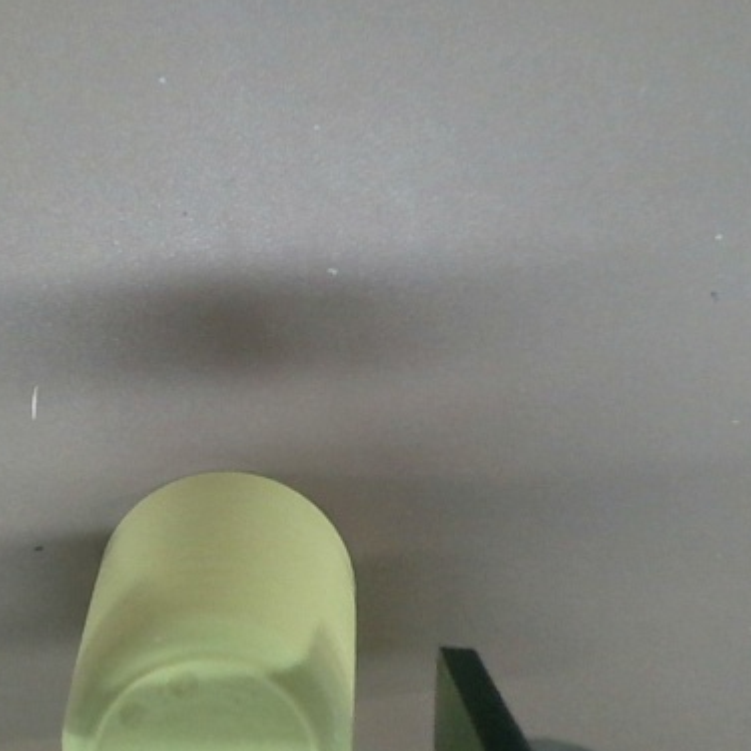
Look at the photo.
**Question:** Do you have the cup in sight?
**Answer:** yes

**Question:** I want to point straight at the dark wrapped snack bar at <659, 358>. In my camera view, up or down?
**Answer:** I can't spot any dark wrapped snack bar.

